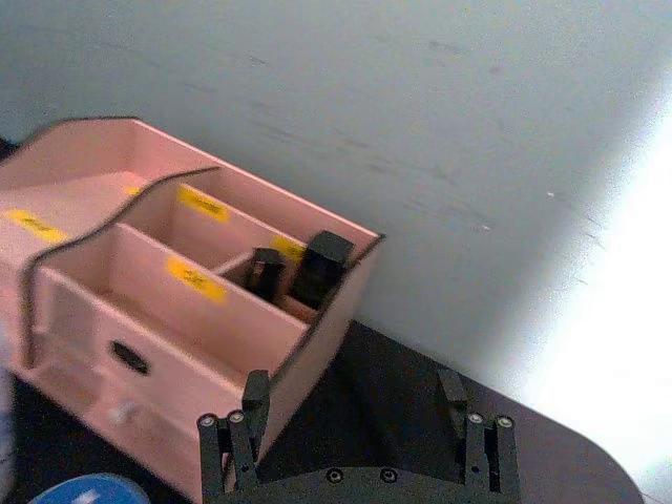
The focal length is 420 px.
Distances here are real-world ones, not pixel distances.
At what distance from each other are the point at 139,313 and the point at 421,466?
0.25 m

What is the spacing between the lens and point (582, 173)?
356mm

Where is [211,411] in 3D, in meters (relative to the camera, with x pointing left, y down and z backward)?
(0.067, 0.088, -0.227)

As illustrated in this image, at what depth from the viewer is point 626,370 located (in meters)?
0.40

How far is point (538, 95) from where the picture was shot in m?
0.35

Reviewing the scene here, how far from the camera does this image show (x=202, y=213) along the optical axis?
33.5 centimetres

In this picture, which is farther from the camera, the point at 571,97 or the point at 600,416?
the point at 600,416

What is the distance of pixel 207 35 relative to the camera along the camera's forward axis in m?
0.43

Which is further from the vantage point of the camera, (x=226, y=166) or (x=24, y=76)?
(x=24, y=76)

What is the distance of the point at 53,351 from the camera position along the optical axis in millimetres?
279

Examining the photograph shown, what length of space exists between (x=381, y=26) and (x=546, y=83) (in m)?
0.15

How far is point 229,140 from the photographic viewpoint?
46.2cm

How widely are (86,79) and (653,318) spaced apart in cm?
66.8

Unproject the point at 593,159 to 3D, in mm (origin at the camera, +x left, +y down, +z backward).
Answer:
(-221, -79, -349)

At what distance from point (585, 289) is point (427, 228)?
15.7cm

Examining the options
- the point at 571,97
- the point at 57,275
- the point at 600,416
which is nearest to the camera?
the point at 57,275

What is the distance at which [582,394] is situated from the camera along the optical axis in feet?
1.39

